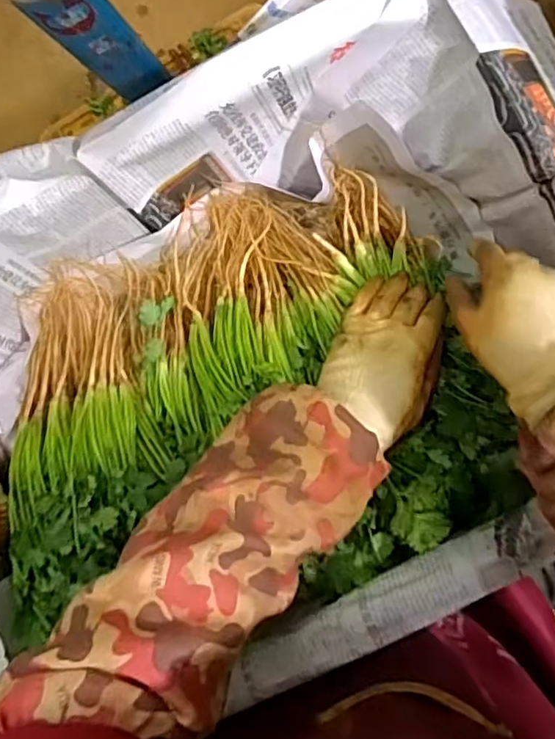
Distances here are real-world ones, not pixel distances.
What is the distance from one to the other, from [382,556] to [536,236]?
0.28 metres

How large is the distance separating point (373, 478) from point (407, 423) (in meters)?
0.06

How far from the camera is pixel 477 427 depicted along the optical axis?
462 millimetres

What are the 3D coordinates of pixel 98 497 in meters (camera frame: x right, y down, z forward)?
(-0.140, 0.095, 0.505)

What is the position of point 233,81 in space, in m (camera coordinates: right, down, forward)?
(-0.034, -0.226, 0.427)

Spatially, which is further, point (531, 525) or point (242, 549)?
point (531, 525)

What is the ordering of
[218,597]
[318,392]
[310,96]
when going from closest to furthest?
[218,597] → [318,392] → [310,96]

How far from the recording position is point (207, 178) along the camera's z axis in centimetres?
51.3

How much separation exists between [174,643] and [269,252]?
321 mm

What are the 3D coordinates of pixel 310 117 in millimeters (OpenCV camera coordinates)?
(29, -227, 492)

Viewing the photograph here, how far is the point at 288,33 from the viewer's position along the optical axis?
41.6 centimetres

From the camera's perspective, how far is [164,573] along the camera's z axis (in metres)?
0.38

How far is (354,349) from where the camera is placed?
46.4 cm

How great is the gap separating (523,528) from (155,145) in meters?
0.41

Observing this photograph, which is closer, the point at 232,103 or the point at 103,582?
the point at 103,582

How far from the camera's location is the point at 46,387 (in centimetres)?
58.8

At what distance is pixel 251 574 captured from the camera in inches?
15.76

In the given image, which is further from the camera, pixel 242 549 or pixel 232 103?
pixel 232 103

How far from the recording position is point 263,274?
533mm

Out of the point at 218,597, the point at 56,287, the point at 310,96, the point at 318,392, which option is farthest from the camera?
the point at 56,287

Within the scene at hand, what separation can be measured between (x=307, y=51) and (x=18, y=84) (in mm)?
1103

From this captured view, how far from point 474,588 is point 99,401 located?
34.1 cm

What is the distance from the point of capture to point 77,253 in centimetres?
53.9
